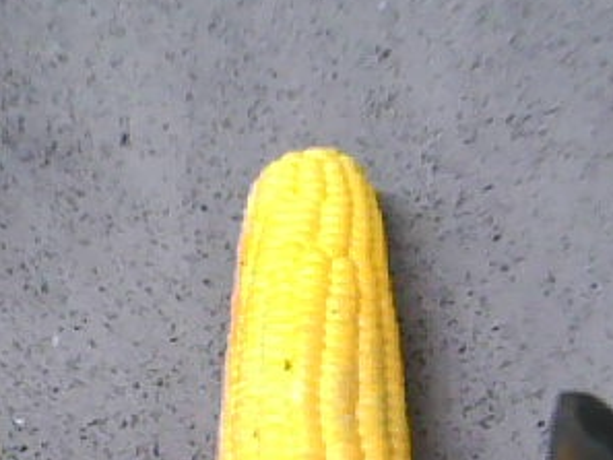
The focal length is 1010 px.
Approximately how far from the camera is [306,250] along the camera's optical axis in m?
0.272

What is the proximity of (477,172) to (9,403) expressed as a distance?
166mm

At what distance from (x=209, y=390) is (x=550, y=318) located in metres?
0.105

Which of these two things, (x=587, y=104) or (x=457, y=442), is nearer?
(x=457, y=442)

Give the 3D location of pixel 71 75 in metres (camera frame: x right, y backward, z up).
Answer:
(-0.085, -0.359, 0.056)

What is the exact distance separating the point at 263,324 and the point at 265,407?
2.3 centimetres

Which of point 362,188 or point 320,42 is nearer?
point 362,188

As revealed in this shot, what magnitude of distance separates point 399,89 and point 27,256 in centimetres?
13.9

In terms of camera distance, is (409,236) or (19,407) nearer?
(19,407)

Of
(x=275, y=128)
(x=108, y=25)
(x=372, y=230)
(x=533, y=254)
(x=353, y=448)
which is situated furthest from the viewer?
(x=108, y=25)

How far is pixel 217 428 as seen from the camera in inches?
11.59

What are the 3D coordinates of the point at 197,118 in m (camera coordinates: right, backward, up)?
(-0.038, -0.349, 0.039)

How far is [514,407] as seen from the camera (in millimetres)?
298

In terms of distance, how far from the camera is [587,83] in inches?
14.06

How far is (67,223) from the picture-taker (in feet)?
1.075

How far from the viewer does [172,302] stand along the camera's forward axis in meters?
0.314

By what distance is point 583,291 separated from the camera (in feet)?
1.038

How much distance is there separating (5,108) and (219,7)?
0.087 metres

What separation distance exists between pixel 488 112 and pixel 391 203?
5.1cm

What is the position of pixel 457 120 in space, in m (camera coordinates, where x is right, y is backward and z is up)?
(0.052, -0.349, 0.038)

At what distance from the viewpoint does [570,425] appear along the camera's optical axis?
0.349 ft

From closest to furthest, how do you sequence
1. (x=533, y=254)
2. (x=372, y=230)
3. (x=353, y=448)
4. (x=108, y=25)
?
1. (x=353, y=448)
2. (x=372, y=230)
3. (x=533, y=254)
4. (x=108, y=25)

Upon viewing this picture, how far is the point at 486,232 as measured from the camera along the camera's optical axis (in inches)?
12.87
